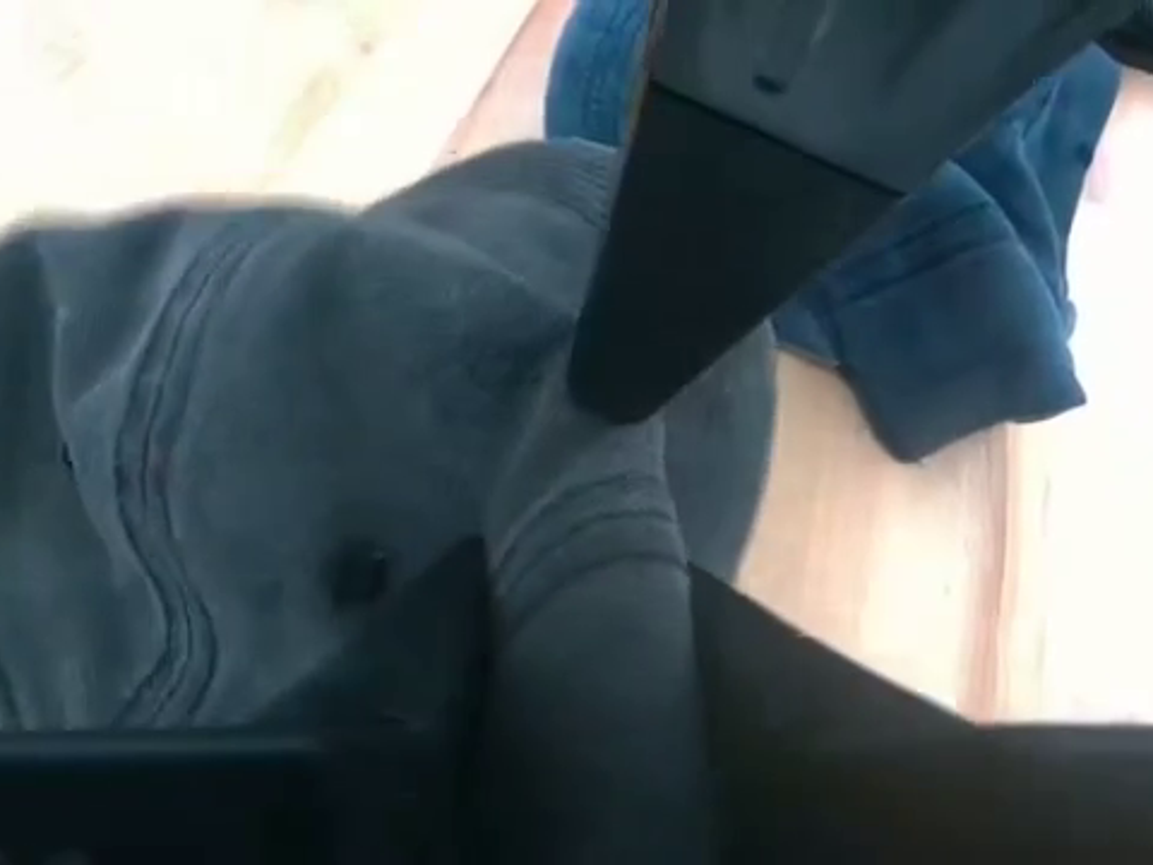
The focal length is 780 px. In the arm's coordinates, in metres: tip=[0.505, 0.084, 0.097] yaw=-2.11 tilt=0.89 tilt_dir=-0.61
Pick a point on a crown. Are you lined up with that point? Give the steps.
Crown: pixel (580, 515)
Going straight down, the gripper lands at: (563, 570)
Offset right in the image ≈ -0.001 m
Offset up in the image ≈ 0.002 m
Image right, in the arm's axes = (cos(yaw), sin(yaw)) = (cos(-2.11), sin(-2.11)) = (-0.513, -0.858)
Image up, in the arm's axes = (-sin(yaw), cos(yaw)) = (0.858, -0.513)
Move = offset right * image right + offset up * image up = -0.001 * (-0.513, -0.858) + 0.002 * (0.858, -0.513) = (0.002, 0.000) m
New position = tip + move = (0.505, 0.084) + (0.002, 0.000) = (0.507, 0.084) m
Length of the move = sqrt(0.002^2 + 0.000^2) = 0.002 m
Lined up (within 0.02 m)? 0.002 < 0.02, so yes
